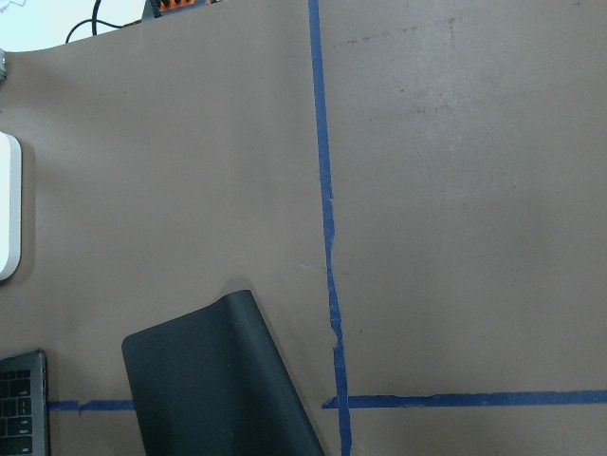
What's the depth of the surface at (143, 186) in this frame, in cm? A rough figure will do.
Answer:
roughly 46 centimetres
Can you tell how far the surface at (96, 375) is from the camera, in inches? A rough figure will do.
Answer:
roughly 17 inches
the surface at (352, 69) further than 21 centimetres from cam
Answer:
yes
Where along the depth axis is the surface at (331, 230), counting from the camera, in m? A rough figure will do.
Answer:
roughly 0.40 metres
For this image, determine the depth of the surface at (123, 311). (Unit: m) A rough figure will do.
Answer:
roughly 0.44 metres
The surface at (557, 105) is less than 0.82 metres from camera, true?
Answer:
yes
